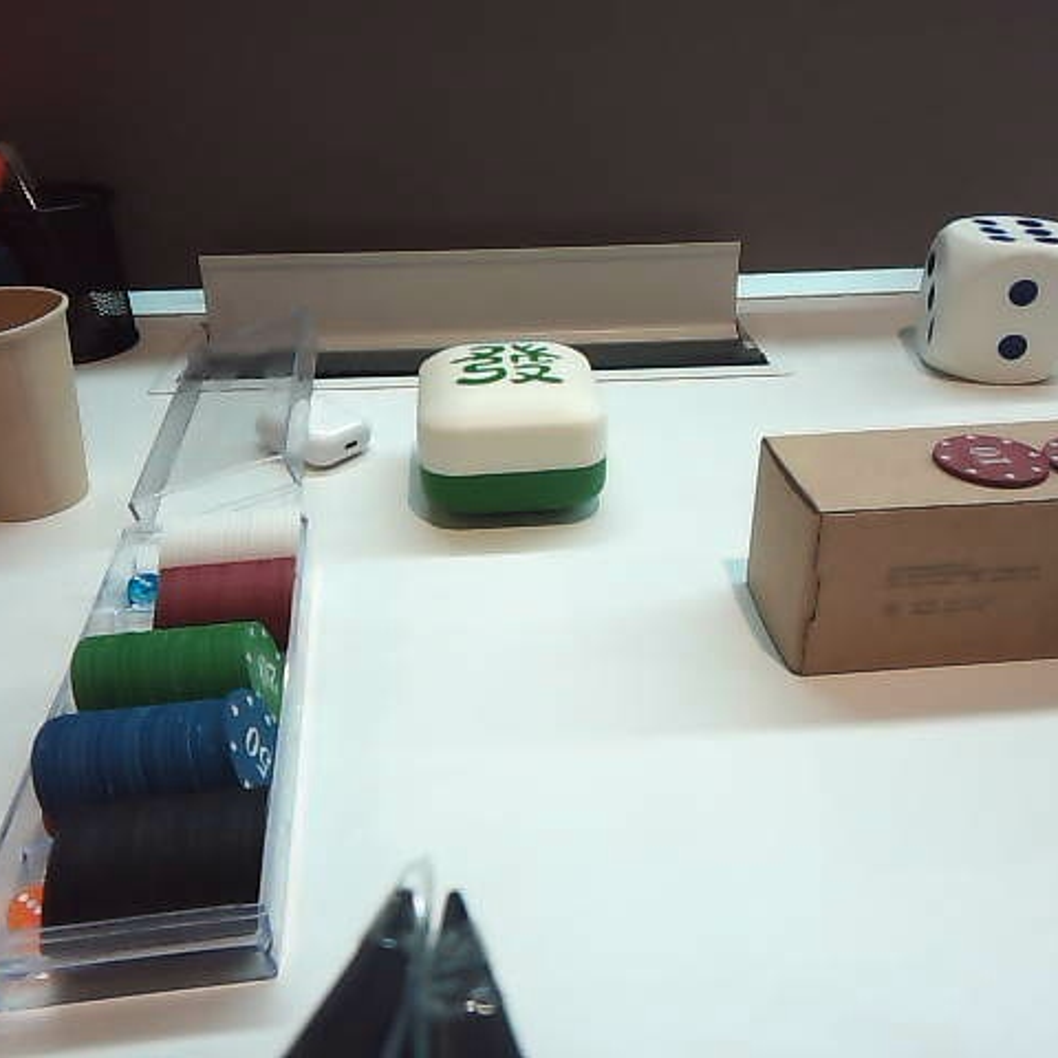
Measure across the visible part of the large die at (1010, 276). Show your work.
Real span ≈ 10.0 cm
Edge pixels: (1001, 381), (1016, 217)
Apparent span = √((1016 − 1001)² + (381 − 217)²) = 165 px
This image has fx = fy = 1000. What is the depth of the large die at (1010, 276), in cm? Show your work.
Distance from the camera = focal length × real span / apparent span = 1000 × 10.0 / 165 = 60.6 cm
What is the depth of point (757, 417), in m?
0.570
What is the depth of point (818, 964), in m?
0.264
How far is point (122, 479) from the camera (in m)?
0.522
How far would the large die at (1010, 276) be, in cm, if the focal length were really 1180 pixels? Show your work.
Distance from the camera = focal length × real span / apparent span = 1180 × 10.0 / 165 = 71.5 cm
